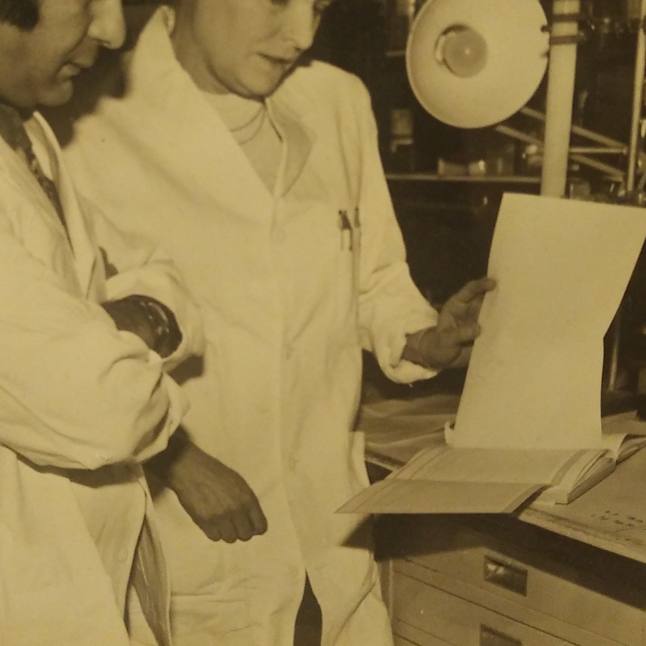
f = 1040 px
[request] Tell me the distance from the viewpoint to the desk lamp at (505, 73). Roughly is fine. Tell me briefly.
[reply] In this image, the depth of the desk lamp at (505, 73) is roughly 123 cm.
